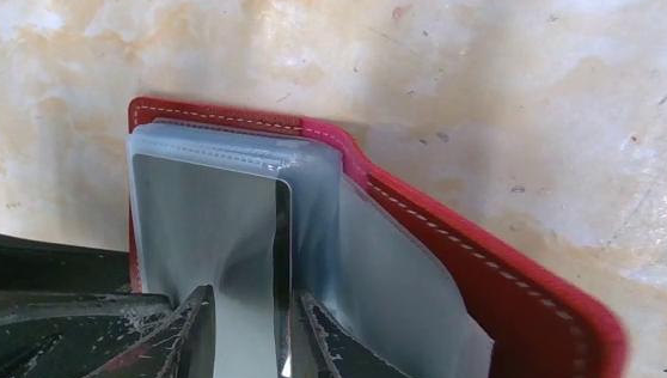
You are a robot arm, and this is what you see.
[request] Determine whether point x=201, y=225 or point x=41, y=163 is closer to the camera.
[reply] point x=201, y=225
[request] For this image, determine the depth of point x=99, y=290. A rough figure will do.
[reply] roughly 170mm
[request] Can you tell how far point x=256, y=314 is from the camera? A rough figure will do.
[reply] roughly 148mm
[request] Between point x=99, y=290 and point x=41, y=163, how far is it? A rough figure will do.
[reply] roughly 56mm
